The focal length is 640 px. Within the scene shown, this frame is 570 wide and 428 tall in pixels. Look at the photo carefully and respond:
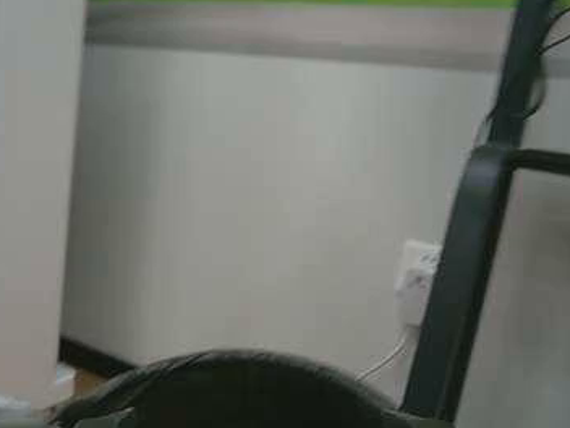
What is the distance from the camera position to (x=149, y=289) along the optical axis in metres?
1.265

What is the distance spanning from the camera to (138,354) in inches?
50.46

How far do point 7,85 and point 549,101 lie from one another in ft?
2.457

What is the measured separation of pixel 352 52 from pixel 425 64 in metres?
0.120

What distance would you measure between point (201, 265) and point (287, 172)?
251 millimetres

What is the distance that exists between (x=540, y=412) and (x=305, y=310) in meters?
0.399

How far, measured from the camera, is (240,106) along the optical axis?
1148mm

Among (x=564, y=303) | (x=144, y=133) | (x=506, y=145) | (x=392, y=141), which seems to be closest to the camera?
(x=506, y=145)

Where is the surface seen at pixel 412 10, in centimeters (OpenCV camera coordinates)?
(18.8, -30.2, 100.5)

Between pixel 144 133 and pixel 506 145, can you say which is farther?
pixel 144 133

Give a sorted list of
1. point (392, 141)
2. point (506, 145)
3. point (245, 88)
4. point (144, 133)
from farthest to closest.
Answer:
point (144, 133), point (245, 88), point (392, 141), point (506, 145)

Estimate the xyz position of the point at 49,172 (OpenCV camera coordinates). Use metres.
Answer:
(-0.366, -0.064, 0.968)

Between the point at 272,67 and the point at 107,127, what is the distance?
15.34 inches

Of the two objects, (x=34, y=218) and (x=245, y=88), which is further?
(x=245, y=88)

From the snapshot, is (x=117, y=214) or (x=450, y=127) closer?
(x=450, y=127)

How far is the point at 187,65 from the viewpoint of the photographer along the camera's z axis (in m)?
1.196

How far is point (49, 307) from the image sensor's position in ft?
3.318

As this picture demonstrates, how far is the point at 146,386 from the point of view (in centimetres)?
32.8

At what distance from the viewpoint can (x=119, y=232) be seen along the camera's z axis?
1294 mm

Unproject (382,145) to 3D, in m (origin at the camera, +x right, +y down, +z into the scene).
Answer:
(0.152, -0.106, 1.032)

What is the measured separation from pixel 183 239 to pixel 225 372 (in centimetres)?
90.2

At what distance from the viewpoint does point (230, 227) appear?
116.9 centimetres

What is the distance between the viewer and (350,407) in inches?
11.98
